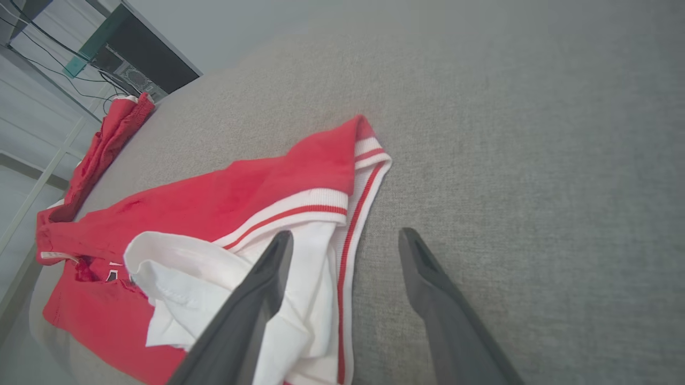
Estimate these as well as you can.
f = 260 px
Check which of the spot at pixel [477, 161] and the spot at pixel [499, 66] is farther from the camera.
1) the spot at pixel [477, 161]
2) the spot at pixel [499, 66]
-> 2
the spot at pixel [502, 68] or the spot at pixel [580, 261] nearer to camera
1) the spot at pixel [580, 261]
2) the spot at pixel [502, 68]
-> 1
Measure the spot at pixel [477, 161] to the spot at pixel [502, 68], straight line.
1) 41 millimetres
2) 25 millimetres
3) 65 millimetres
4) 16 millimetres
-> 3
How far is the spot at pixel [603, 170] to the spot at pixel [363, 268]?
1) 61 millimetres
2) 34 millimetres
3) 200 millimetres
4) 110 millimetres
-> 4
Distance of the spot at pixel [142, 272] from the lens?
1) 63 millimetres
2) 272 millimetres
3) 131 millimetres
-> 3
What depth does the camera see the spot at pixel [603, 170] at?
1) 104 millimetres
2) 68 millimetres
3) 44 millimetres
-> 1
